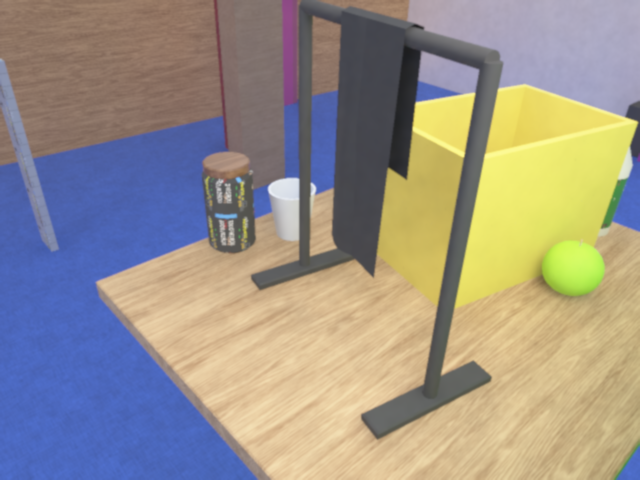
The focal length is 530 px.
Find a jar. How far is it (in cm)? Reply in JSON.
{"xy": [229, 202], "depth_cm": 76.9}
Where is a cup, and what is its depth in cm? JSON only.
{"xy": [287, 207], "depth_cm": 81.5}
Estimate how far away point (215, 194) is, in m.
0.764
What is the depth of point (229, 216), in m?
0.781
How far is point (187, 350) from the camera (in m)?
0.642
